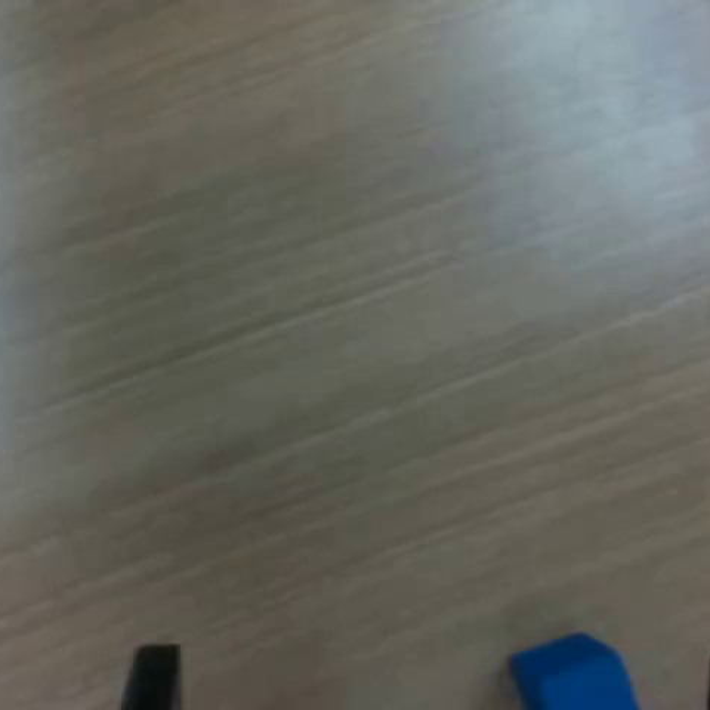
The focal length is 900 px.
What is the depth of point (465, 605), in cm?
28.1
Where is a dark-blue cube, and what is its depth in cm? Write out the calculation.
Position in the image: (574, 672)
Edges: (512, 671), (626, 671)
Span in the image = 626 - 512 = 114 px
Real span ~ 3.3 cm
Distance = focal length * real span / span in the image = 900 * 3.3 / 114 = 26.1 cm
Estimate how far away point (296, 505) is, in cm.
28.0
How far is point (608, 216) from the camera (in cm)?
29.4
